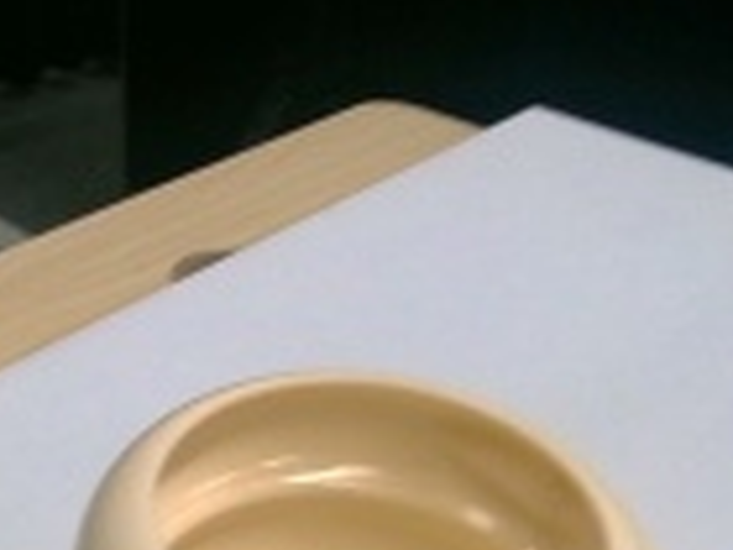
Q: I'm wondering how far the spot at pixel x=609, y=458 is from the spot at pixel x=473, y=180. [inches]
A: Just about 8.6 inches.
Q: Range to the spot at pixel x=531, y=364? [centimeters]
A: The depth is 44.0 centimeters.
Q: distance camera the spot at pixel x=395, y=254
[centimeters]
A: 50.2 centimeters, roughly.
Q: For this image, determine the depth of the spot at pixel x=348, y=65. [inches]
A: Approximately 49.7 inches.
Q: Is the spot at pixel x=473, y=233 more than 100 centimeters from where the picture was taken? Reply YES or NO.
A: NO
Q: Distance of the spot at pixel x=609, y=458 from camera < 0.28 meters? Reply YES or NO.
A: NO
